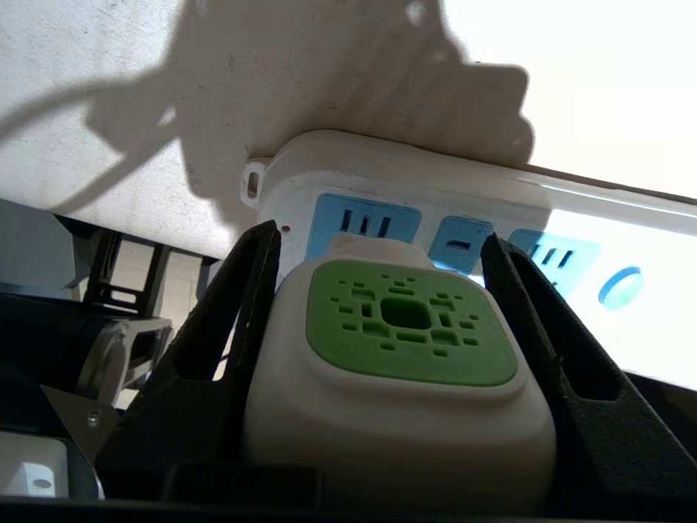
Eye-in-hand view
Q: Compare the round blue button at (616, 288) with point (408, 314): which one is closer to the camera?
A: point (408, 314)
Q: Compare the depth of point (79, 418) and point (687, 295); which is closer to the camera?
A: point (687, 295)
Q: Report the depth value at point (473, 26). Measure in centimetres.
A: 15.3
Q: Measure the straight-line distance from point (408, 314) to the round blue button at (616, 288). Measure in centimetres.
A: 13.2
Q: What's the as-the-crow-flies distance from point (473, 26) to point (687, 295) (centimetres)?
A: 13.5
Q: Of point (136, 447) and point (666, 46), which one is farther from the camera?
A: point (666, 46)
Q: From this vantage point, how far off is point (306, 300) (centimetres)?
A: 8.9
Q: How much distance lies between point (136, 447) and point (79, 418), point to point (centimetres)?
A: 34.9
